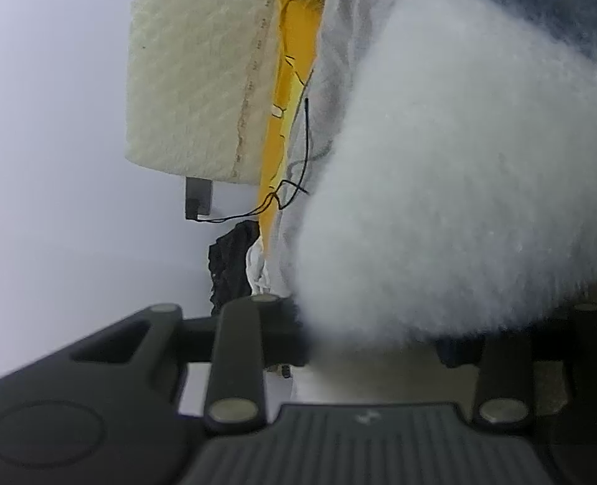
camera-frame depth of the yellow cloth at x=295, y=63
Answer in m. 0.89 m.
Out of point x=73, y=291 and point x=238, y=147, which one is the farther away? Point x=73, y=291.
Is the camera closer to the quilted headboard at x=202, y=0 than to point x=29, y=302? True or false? True.
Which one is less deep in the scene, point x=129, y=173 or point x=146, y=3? Point x=146, y=3.
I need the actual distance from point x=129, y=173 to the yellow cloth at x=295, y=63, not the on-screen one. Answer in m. 0.80 m.
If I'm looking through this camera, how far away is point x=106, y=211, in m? 1.55 m.
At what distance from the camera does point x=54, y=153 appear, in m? 1.40 m.
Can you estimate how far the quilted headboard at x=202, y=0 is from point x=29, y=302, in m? 1.23 m.
